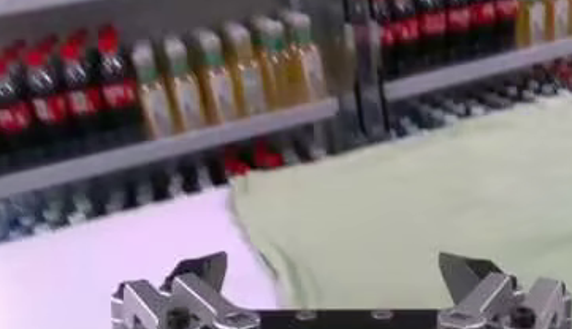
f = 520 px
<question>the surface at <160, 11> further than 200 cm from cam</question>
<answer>No.</answer>
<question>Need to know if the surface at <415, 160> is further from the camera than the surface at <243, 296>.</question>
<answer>Yes.</answer>
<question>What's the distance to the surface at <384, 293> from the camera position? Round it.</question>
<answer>40 cm.</answer>
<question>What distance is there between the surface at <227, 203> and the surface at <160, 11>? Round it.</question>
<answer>65 cm.</answer>
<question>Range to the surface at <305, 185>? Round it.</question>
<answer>58 cm.</answer>
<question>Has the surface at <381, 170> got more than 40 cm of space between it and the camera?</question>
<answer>Yes.</answer>
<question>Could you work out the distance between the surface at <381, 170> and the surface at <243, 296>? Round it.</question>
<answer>24 cm.</answer>
